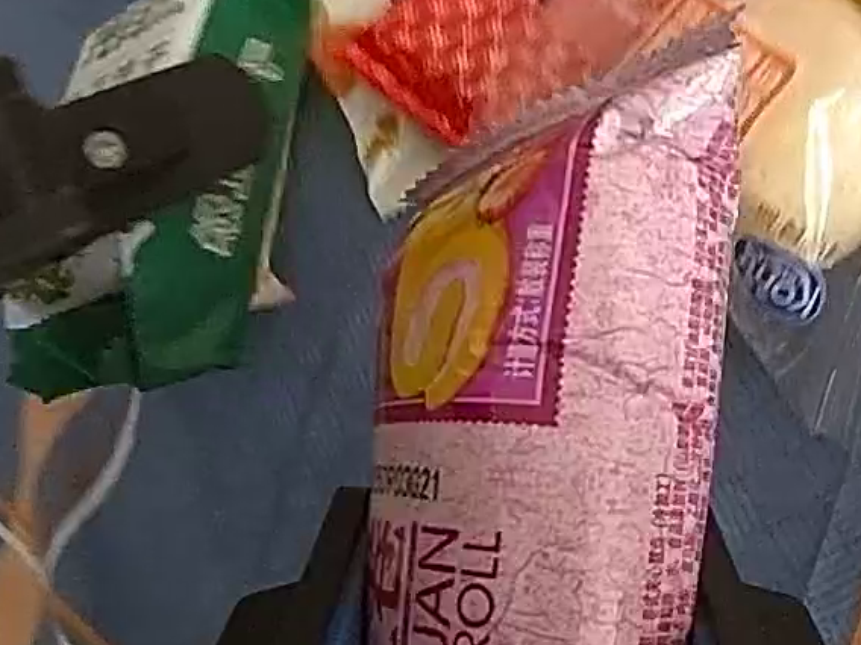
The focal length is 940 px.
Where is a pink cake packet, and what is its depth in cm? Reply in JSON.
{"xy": [554, 489], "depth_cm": 8.3}
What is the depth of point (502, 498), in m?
0.08
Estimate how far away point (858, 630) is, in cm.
15.3
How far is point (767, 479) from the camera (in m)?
0.17
